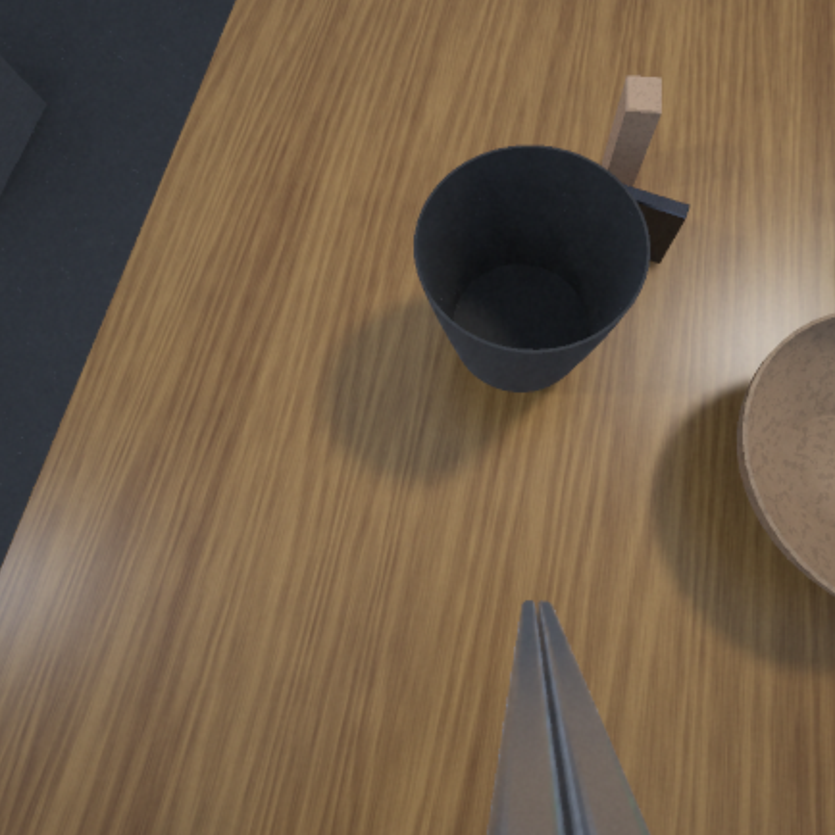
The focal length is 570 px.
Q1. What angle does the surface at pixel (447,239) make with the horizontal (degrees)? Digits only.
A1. 83

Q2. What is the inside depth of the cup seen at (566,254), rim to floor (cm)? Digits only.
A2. 8

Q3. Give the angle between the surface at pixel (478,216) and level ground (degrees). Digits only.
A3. 83

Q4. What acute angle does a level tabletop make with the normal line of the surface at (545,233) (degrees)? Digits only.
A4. 8

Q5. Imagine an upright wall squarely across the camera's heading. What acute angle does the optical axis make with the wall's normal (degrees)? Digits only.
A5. 74

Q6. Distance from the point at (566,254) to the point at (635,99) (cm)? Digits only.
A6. 8

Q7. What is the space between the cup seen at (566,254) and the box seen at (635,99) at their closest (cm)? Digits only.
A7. 5

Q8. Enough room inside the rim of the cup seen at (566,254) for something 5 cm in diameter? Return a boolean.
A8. true

